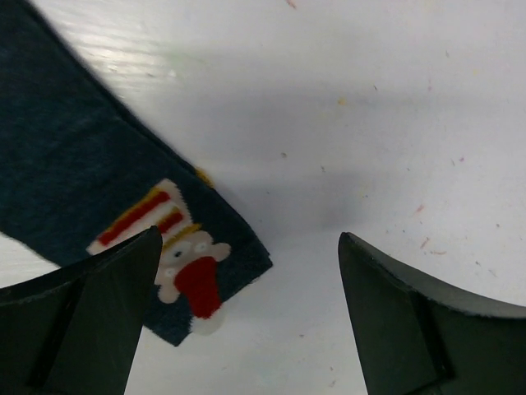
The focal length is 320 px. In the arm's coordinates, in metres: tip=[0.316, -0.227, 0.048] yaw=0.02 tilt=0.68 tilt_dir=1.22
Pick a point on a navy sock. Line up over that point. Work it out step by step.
Navy sock: at (74, 164)
Where the gripper would land: (235, 216)
Offset right in the image ≈ -0.076 m
Offset up in the image ≈ 0.033 m
Image right, in the arm's axes = (cos(yaw), sin(yaw)) = (cos(0.02), sin(0.02)) = (1.000, 0.020)
Image up, in the arm's axes = (-sin(yaw), cos(yaw)) = (-0.020, 1.000)
Move = offset right · image right + offset up · image up = -0.076 · (1.000, 0.020) + 0.033 · (-0.020, 1.000) = (-0.077, 0.031) m
Goal = tip + move = (0.316, -0.227) + (-0.077, 0.031) = (0.239, -0.196) m
Length of the move = √((-0.077)² + 0.031²) = 0.083 m
Already lined up (within 0.02 m)? 0.083 ≥ 0.02, so no
